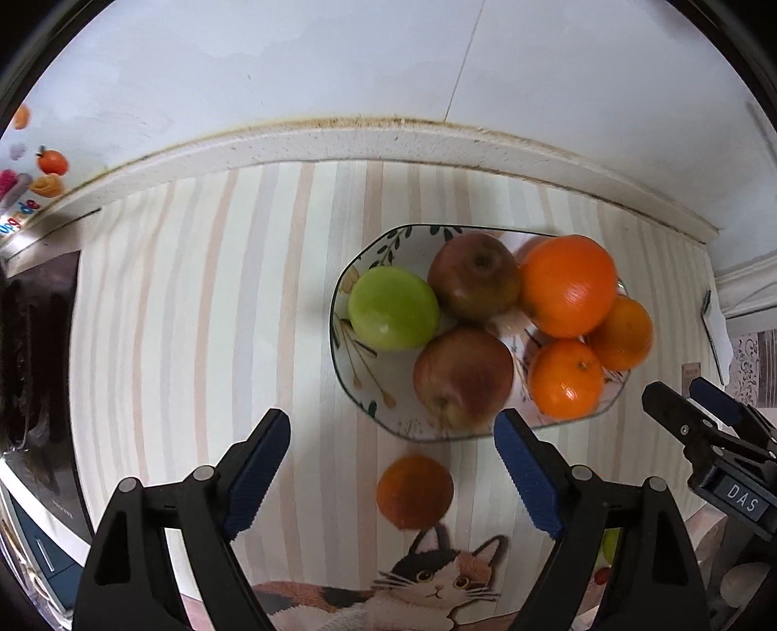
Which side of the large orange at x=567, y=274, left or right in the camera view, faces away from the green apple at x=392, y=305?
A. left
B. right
B. right
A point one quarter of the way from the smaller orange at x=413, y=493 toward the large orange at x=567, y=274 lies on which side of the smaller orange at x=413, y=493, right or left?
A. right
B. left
A. right
